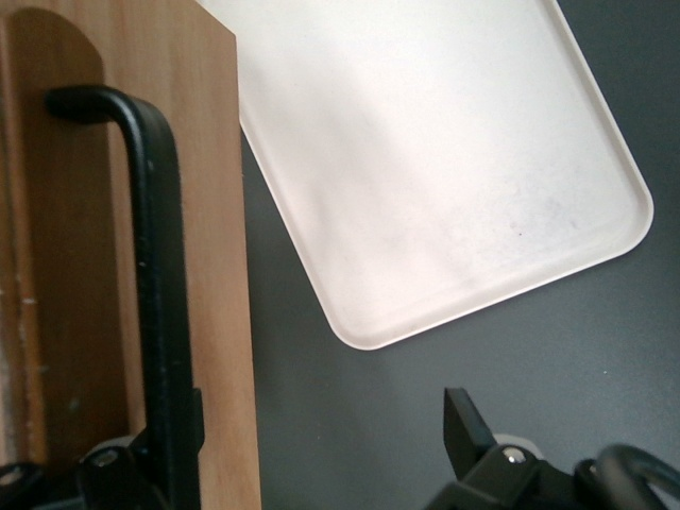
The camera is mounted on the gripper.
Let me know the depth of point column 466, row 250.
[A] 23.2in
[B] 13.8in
B
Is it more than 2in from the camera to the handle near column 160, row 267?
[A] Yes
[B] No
A
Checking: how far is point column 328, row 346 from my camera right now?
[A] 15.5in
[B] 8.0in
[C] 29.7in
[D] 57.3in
A
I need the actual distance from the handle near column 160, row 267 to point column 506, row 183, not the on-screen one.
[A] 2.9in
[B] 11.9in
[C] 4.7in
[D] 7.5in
B
